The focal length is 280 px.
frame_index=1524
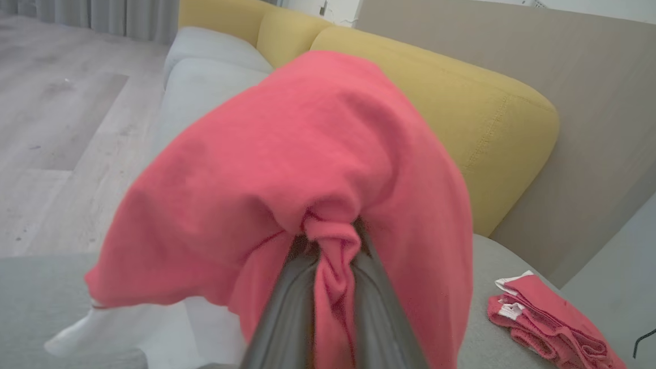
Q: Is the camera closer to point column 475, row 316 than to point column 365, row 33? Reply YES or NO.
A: YES
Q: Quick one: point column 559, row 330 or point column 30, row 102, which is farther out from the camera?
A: point column 30, row 102
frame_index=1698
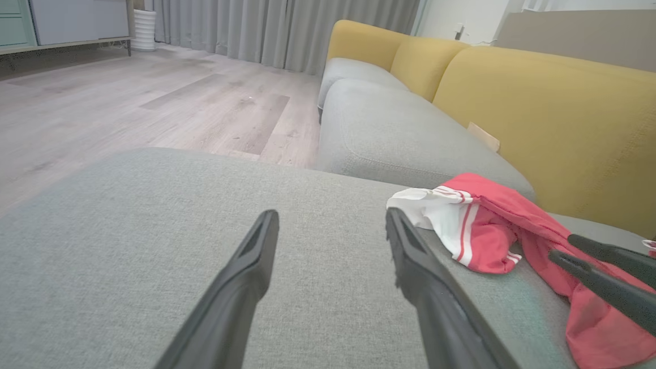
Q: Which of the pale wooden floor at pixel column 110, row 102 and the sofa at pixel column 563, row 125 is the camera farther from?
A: the pale wooden floor
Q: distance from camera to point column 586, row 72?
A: 72 centimeters
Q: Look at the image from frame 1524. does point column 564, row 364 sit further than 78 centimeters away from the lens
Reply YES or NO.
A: NO
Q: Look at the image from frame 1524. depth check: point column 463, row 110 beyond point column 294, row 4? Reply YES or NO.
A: NO
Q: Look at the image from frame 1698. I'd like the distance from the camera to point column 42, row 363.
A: 16 centimeters
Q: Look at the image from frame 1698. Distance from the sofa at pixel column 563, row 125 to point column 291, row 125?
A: 133 centimeters
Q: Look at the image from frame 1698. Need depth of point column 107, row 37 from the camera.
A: 211 centimeters
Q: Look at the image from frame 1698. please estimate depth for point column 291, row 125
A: 172 centimeters
